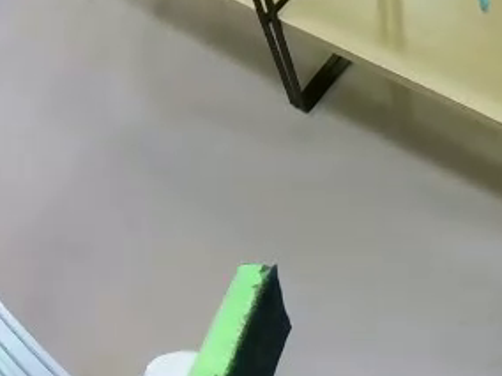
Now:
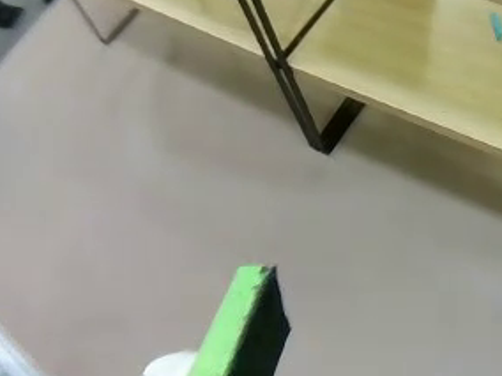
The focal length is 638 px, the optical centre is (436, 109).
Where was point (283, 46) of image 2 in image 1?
[275, 0]
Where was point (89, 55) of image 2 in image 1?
[78, 2]
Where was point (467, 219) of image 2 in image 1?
[439, 183]
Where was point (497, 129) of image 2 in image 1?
[477, 93]
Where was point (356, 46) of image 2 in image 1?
[345, 6]
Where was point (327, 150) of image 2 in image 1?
[307, 109]
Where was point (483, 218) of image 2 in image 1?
[455, 183]
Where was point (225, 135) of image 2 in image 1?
[208, 87]
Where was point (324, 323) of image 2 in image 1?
[294, 275]
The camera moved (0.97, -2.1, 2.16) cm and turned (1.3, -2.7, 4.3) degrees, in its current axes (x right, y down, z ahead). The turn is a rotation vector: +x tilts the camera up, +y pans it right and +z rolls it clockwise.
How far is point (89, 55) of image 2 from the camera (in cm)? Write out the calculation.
Same point in image 1: (78, 2)
Lens distortion: too large to triangulate
Depth ≈ 84.1 cm
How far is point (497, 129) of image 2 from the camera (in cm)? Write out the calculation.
Same point in image 1: (477, 93)
Lens distortion: small
Corrected for the turn = (477, 93) rotated by (-1.3, 2.7, -4.3) degrees = (506, 103)
Shift in y = 103 - 129 = -26 px
Pixels from centre = 103 - 109 = -6 px
Depth = (focal length * move down - pixels from centre * move ahead) / shift = (638 * (-2.1) - (-6) * 2.16) / (-26) = (-1339.8 - (-12.96)) / (-26) = -1326.84 / (-26) = 51.0 cm
